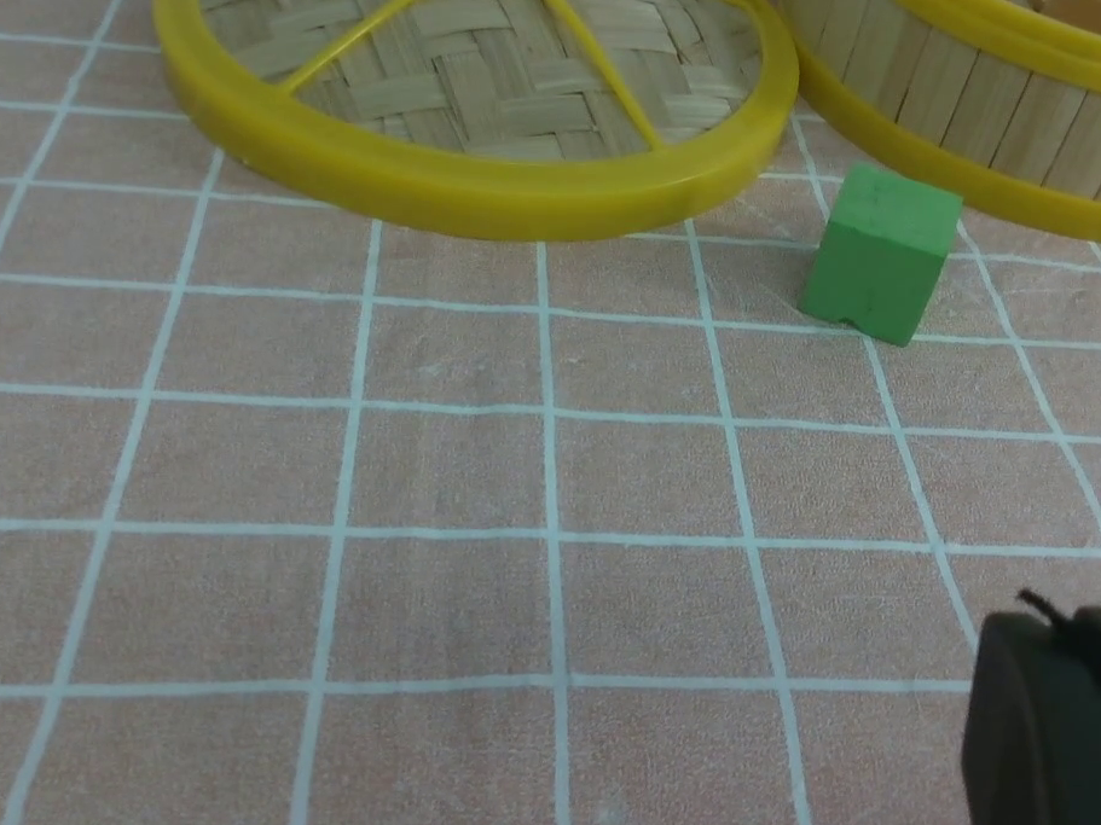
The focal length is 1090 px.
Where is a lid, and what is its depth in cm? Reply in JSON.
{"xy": [468, 115], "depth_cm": 36.1}
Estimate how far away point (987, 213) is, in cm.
38.3
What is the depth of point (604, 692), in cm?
22.9
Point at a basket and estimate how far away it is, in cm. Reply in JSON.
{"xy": [1073, 115], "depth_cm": 34.7}
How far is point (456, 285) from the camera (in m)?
0.311
